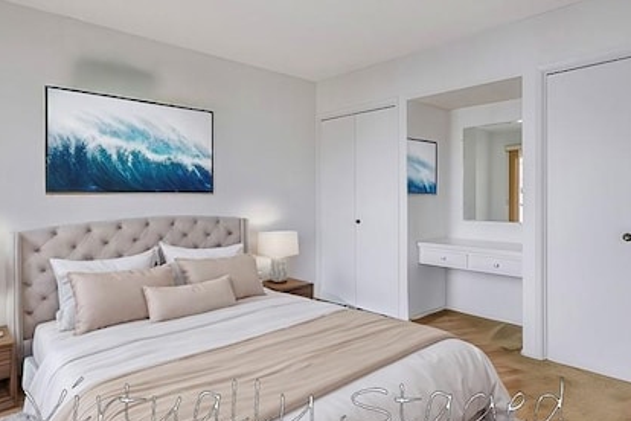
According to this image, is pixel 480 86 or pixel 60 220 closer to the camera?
pixel 60 220

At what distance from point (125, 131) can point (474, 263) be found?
3137 mm

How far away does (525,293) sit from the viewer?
347cm

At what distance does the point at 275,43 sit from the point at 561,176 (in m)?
2.46

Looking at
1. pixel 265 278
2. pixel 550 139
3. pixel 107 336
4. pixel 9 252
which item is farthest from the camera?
pixel 265 278

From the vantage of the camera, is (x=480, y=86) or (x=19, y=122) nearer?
(x=19, y=122)

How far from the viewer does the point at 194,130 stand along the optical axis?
374 cm

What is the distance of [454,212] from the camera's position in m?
4.71

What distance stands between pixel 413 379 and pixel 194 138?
272cm

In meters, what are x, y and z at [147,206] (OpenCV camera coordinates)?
(-1.37, -0.03, 3.46)

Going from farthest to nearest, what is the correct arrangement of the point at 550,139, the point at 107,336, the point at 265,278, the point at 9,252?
the point at 265,278 → the point at 550,139 → the point at 9,252 → the point at 107,336

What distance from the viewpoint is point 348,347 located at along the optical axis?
2.16 m

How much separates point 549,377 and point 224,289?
2.27 meters

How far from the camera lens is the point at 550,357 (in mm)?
3391

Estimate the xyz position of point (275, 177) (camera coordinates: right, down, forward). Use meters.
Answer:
(-0.43, -0.34, 4.48)

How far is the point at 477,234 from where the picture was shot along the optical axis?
14.8ft

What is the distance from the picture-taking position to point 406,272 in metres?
4.23

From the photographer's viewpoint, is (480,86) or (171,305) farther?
(480,86)

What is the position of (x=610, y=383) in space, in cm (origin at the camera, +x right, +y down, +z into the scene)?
(192, 112, 304)

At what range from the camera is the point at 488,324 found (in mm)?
4301

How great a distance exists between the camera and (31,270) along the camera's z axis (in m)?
2.76

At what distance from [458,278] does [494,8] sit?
266 cm

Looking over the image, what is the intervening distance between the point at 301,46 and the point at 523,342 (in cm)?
300
